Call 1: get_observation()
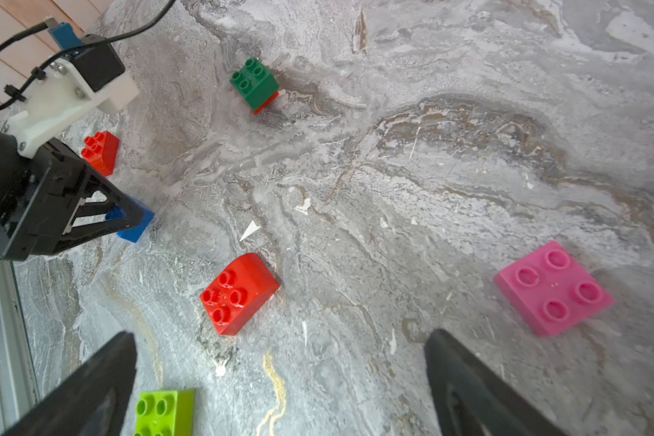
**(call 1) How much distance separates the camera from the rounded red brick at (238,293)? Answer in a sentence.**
The distance from the camera to the rounded red brick at (238,293) is 21.1 cm.

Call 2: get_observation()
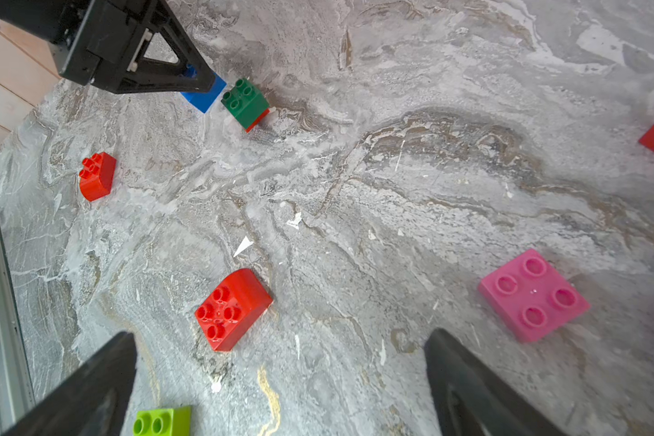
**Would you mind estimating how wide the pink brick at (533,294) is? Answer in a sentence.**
The pink brick at (533,294) has a width of 3.5 cm.

